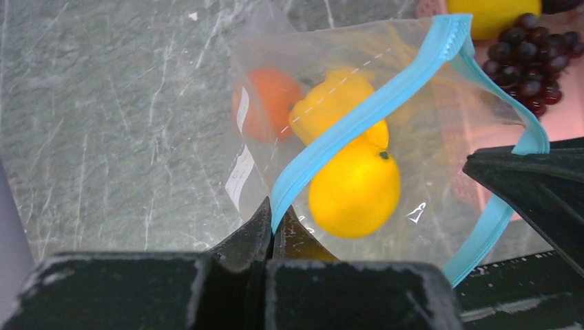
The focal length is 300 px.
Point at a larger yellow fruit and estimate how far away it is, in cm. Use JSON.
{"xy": [353, 190], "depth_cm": 20.8}
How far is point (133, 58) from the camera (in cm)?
40.8
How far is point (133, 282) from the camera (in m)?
0.032
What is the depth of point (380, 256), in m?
0.425
